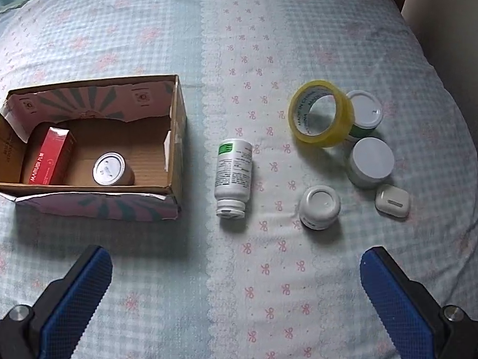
[request] Suppose the picture is mirrored top-to-bottom. Is the white lid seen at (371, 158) then to the right or left of the white bottle seen at (234, 154)?
[reply] Right.
[request] If I poke the left side of the white bottle seen at (234, 154), as seen in the image, does it move closer to the white lid?
[reply] Yes.
